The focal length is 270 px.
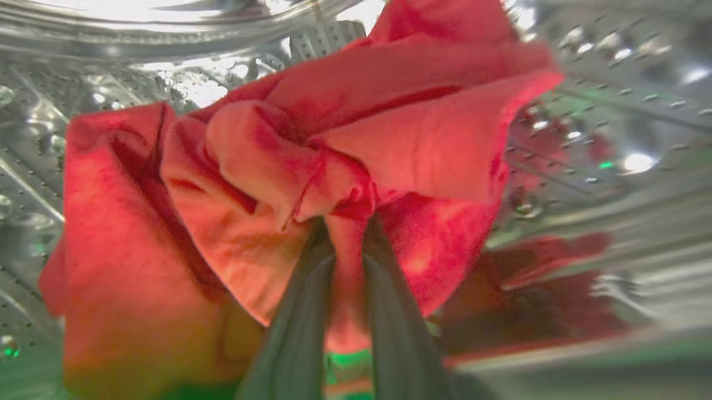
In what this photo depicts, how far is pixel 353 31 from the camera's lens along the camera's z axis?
0.229 m

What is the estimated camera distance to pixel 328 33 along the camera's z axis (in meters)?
0.232

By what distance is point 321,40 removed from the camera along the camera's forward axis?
0.767 ft

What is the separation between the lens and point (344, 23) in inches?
9.10

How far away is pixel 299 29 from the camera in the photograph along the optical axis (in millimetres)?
238

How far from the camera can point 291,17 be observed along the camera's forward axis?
0.774 feet
